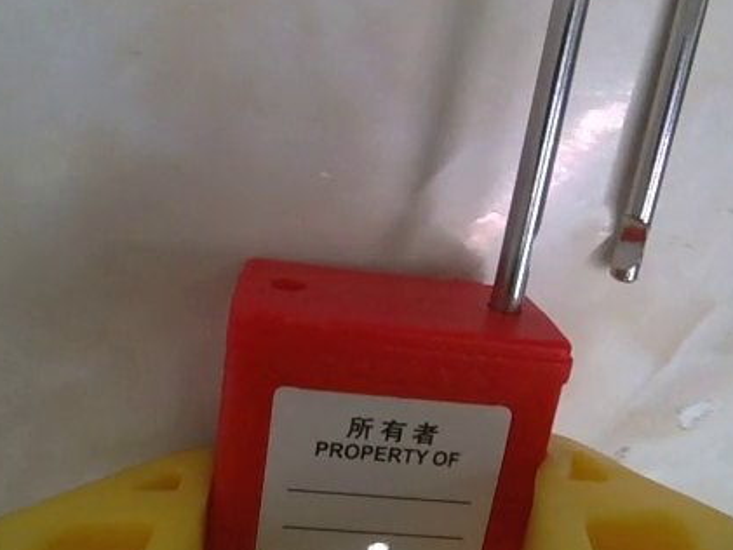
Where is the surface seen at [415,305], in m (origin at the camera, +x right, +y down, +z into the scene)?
(0.006, 0.004, 0.082)

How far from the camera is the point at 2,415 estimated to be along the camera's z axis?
0.293 ft

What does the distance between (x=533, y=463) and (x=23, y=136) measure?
70 mm

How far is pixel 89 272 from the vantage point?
0.085 meters

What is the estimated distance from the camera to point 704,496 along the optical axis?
0.127m

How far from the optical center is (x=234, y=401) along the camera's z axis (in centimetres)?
7.5

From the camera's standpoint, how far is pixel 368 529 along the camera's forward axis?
8.1cm

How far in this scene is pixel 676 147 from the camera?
10.0 cm

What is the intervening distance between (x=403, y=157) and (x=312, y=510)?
0.147ft

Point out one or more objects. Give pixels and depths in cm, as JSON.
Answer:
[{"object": "shackle", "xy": [645, 37], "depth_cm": 9.2}, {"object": "held lock", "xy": [383, 472], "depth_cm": 7.9}]

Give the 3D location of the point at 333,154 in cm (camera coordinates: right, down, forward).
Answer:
(-0.4, -1.6, 8.7)

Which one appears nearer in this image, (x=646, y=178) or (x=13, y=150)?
(x=13, y=150)

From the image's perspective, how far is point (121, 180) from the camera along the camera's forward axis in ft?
0.270

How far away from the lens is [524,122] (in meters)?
0.092

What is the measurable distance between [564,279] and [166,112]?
0.202 ft

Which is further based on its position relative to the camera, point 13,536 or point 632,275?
point 632,275

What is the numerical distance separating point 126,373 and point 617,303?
0.073m

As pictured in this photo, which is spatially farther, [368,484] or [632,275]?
[632,275]
